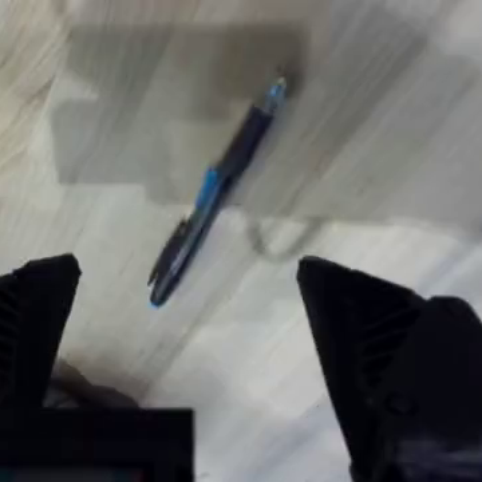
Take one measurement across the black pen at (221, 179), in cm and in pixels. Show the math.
Physical span: about 14.0 cm
Edge pixels: (150, 299), (282, 77)
Span in the image = sqrt((282 - 150)^2 + (299 - 77)^2) = 258 px
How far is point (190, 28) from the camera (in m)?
0.215
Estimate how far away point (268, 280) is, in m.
0.274
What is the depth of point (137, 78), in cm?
22.9
